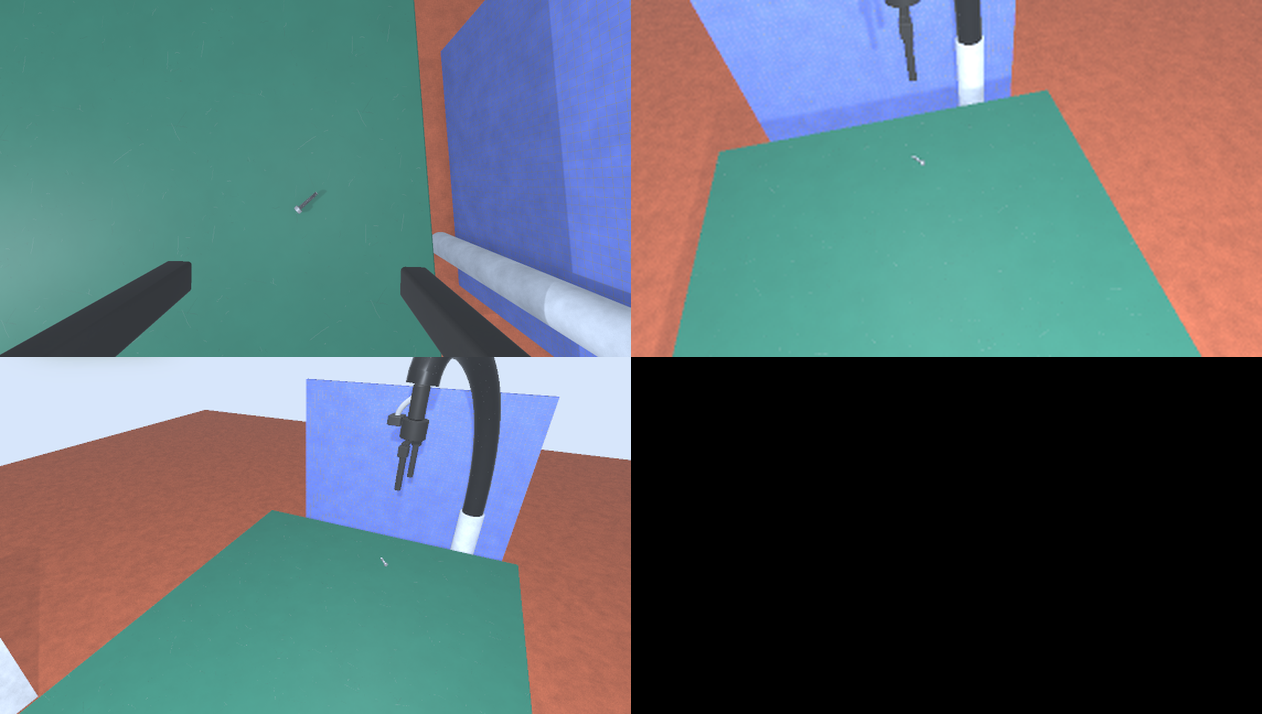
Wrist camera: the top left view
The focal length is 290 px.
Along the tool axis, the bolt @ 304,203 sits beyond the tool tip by 0.261 meters.
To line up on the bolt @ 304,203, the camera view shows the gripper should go up.
